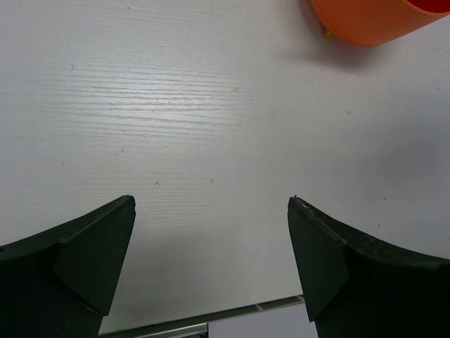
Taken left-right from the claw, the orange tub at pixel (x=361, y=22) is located 14.6 cm to the right.
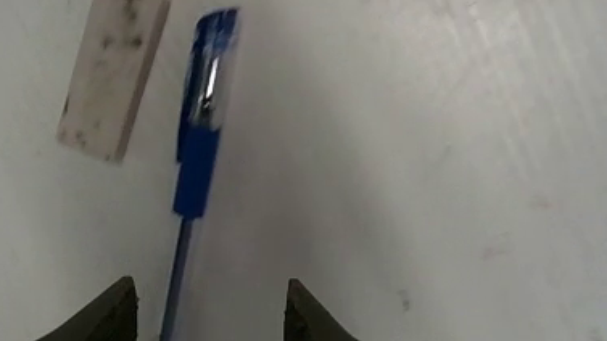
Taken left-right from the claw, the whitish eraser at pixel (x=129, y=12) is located 2.5 cm to the left.
